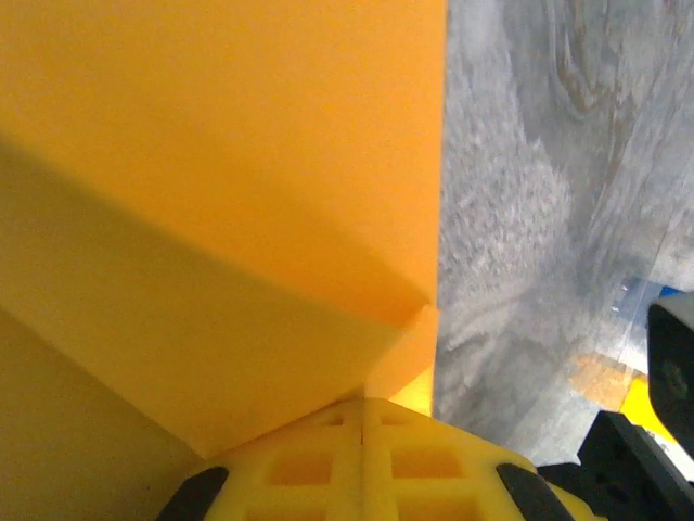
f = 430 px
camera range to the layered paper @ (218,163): 53 millimeters
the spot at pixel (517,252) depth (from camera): 121 millimeters
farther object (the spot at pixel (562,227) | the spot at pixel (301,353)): the spot at pixel (562,227)
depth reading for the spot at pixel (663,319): 111 millimeters
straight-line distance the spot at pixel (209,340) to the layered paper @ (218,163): 25 millimeters
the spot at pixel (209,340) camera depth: 61 millimeters
